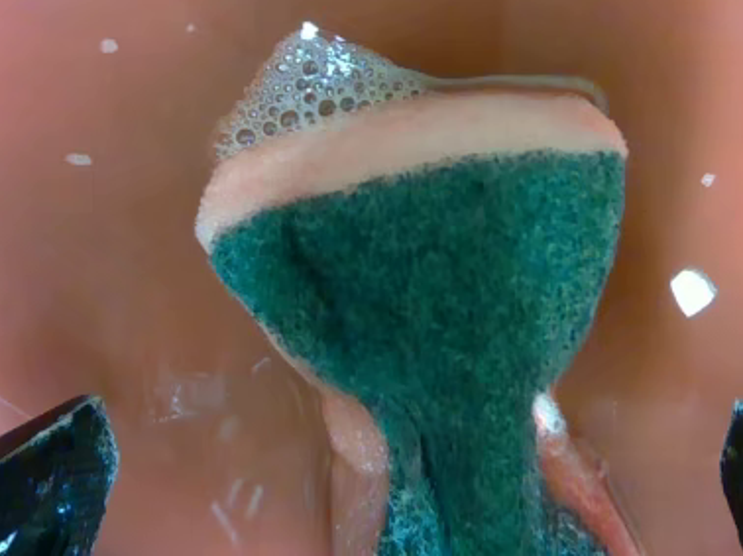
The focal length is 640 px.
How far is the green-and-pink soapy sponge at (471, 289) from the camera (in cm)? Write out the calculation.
Real size ≈ 4.5 cm
Endpoints: (237, 297), (604, 285)
Size in the image = sqrt((604 - 237)^2 + (297 - 285)^2) = 367 px
Distance from the camera = focal length * real size / size in the image = 640 * 4.5 / 367 = 7.8 cm
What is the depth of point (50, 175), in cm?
9.3
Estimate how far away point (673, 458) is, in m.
0.109
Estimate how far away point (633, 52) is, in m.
0.092
